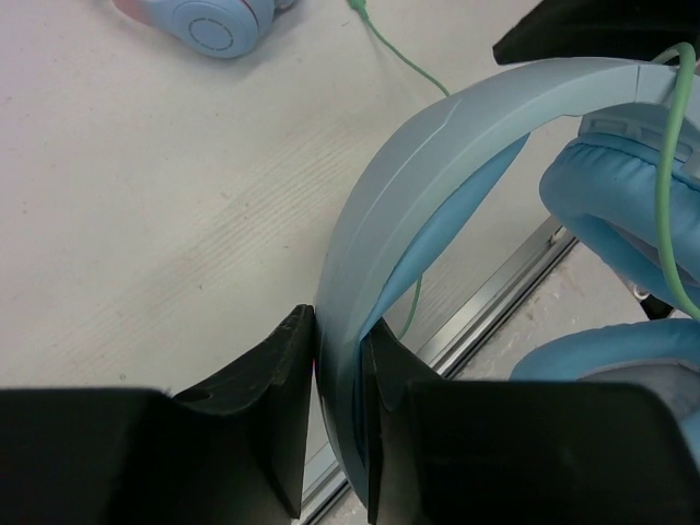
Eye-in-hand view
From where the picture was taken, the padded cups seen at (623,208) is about 5.6 in away.
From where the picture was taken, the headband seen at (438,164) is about 4.0 in away.
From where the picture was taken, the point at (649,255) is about 6.1 in away.
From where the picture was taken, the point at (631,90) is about 4.2 in away.
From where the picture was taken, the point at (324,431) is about 13.6 in away.
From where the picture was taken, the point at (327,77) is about 15.2 in away.
